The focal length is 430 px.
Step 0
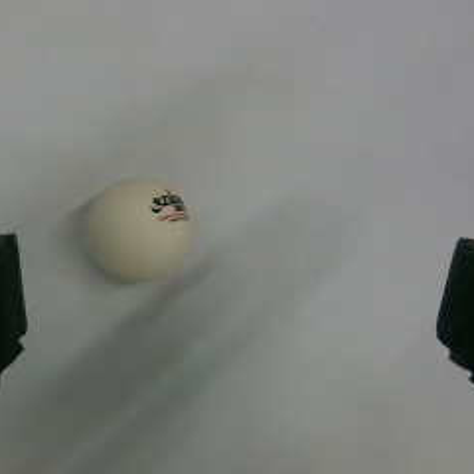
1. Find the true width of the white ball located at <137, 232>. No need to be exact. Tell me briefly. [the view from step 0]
I'd estimate 40 mm.
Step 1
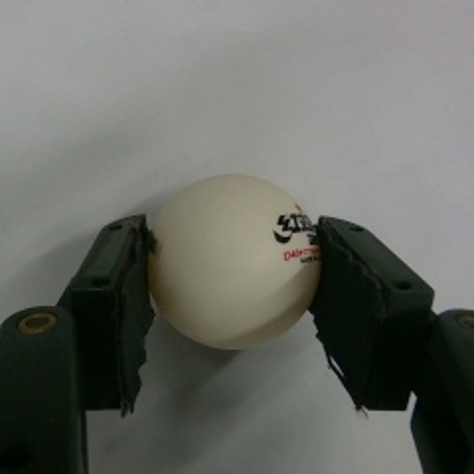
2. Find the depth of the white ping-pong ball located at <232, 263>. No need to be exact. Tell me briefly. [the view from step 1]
Somewhere near 73 mm.
